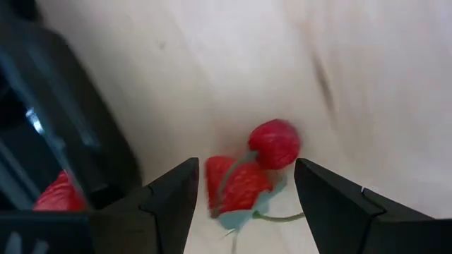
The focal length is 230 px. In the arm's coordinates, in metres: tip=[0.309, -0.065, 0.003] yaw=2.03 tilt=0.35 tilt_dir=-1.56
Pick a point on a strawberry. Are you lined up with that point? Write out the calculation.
Strawberry: at (236, 189)
Where the gripper would land: (249, 169)
Error right in the picture ≈ -0.001 m
Error up in the picture ≈ -0.002 m
Picture right, in the arm's axes = (cos(yaw), sin(yaw)) = (cos(2.03), sin(2.03)) = (-0.443, 0.896)
Picture up, in the arm's axes = (-sin(yaw), cos(yaw)) = (-0.896, -0.443)
Move = error right * picture right + error up * picture up = -0.001 * (-0.443, 0.896) + (-0.002) * (-0.896, -0.443) = (0.002, 0.000) m
New position = tip + move = (0.309, -0.065) + (0.002, 0.000) = (0.311, -0.065) m
Distance to move = sqrt(0.002^2 + 0.000^2) = 0.002 m
Lined up (within 0.02 m)? 0.002 < 0.02, so yes
